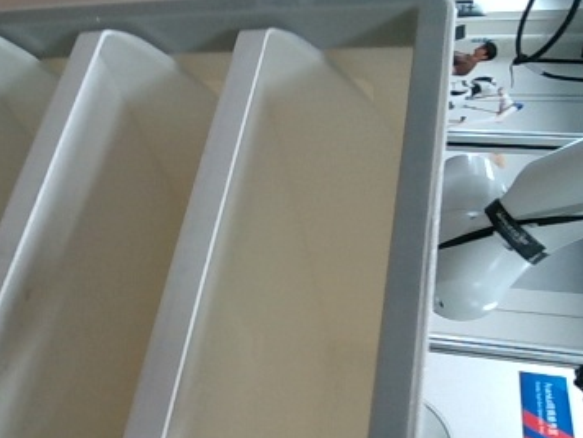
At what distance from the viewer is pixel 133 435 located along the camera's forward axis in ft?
0.542

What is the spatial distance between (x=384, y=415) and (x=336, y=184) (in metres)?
0.120

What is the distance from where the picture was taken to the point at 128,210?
0.850 feet

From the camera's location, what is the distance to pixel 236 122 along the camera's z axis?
22.0 cm

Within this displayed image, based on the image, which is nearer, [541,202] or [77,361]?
[77,361]

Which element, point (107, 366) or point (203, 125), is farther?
point (203, 125)

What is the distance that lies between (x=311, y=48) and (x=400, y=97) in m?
0.040

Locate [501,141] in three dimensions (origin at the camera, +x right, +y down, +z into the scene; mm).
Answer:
(465, -168, 1509)

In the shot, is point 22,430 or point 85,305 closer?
point 22,430

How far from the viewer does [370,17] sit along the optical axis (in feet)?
0.796

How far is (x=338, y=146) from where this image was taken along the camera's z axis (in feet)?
0.841

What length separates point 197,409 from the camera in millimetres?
183

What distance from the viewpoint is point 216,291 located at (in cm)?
19.7

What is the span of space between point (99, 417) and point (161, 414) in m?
0.071

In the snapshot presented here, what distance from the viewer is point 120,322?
24.6cm

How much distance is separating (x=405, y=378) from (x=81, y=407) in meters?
0.122

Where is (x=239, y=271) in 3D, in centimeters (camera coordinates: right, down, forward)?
(-1.8, 1.8, 21.2)
